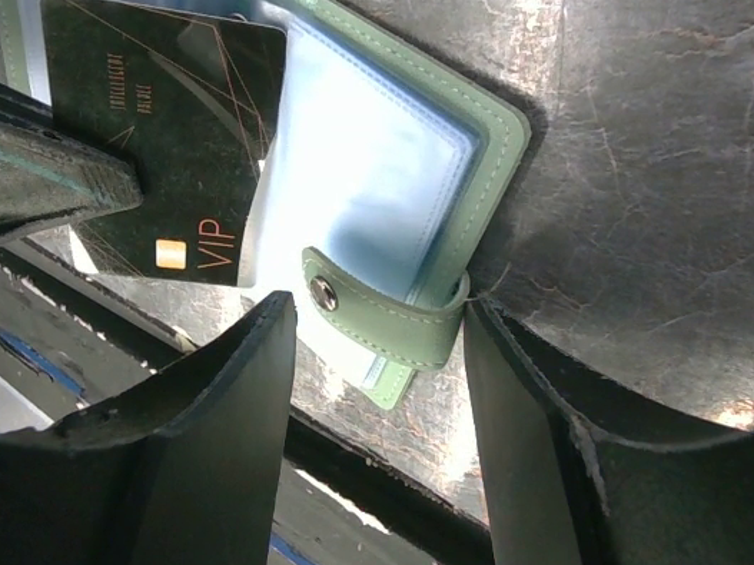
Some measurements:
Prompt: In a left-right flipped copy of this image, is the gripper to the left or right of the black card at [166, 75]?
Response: left

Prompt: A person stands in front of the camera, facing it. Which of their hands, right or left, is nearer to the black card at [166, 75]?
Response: right

